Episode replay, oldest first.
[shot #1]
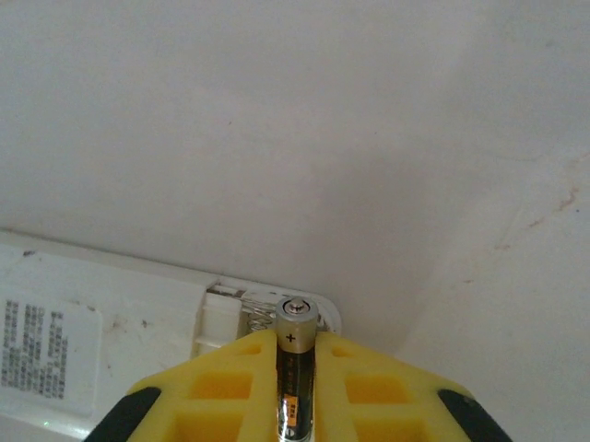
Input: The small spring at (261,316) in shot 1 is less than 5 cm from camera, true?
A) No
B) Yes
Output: A) No
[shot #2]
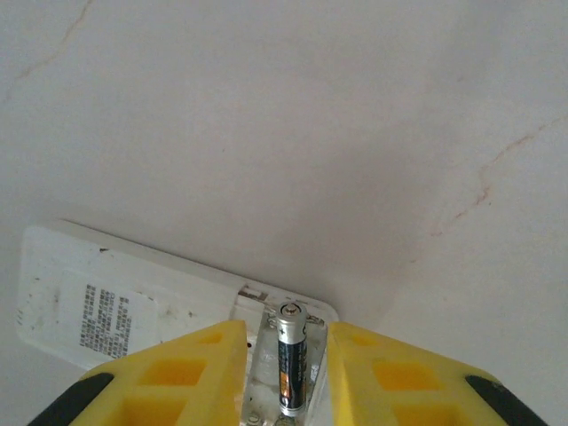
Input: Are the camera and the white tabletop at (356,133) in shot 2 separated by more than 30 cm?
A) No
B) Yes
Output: A) No
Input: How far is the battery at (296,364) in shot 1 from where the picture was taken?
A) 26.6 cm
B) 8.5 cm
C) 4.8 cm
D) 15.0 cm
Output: B) 8.5 cm
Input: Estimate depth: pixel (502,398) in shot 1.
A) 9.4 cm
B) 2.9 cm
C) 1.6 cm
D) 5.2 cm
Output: A) 9.4 cm
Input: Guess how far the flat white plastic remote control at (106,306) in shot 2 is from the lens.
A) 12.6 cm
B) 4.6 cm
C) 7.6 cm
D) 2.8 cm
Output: A) 12.6 cm
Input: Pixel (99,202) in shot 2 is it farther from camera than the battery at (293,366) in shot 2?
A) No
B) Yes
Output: B) Yes
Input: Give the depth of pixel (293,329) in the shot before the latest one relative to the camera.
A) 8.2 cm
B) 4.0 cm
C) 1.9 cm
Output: A) 8.2 cm
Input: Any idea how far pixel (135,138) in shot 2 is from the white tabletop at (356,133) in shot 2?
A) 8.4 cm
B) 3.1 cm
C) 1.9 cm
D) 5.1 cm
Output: A) 8.4 cm
